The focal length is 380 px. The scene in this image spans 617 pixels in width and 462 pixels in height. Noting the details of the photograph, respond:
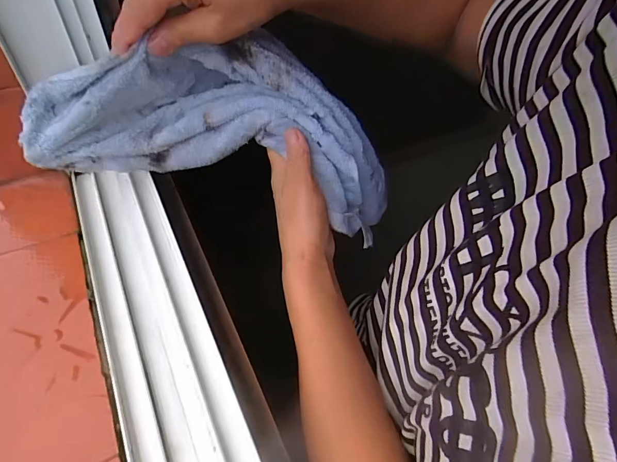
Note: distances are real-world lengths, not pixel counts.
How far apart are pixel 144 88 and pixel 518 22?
29.3 centimetres

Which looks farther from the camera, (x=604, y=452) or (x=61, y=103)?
(x=61, y=103)

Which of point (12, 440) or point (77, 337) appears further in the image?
point (77, 337)

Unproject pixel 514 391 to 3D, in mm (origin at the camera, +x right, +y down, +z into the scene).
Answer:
(100, 78, 183)

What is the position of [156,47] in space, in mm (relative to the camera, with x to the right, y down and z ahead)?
(-115, -139, 287)

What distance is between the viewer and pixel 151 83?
0.31 m

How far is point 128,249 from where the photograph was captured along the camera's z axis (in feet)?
1.07

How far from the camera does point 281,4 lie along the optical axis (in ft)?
0.90

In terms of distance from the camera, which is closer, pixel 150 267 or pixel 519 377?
pixel 519 377

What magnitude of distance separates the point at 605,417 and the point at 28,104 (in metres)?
0.40

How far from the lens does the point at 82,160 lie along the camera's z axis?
32.2 cm

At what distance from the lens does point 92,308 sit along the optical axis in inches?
11.80

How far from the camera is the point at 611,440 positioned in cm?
14.6

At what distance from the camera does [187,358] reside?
0.27 m

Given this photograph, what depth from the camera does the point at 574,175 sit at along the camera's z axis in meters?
0.20

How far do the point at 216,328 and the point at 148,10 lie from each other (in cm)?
24.6

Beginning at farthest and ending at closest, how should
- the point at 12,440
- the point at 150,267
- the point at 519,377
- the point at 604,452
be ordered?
the point at 150,267
the point at 12,440
the point at 519,377
the point at 604,452

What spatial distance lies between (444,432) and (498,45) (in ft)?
0.91

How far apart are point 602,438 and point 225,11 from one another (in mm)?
312

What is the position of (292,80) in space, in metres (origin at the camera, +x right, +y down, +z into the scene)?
(-0.014, -0.130, 0.327)

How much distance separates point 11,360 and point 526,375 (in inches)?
12.76

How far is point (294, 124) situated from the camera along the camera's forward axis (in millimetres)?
333

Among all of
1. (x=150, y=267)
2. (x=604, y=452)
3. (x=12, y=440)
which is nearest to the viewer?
(x=604, y=452)
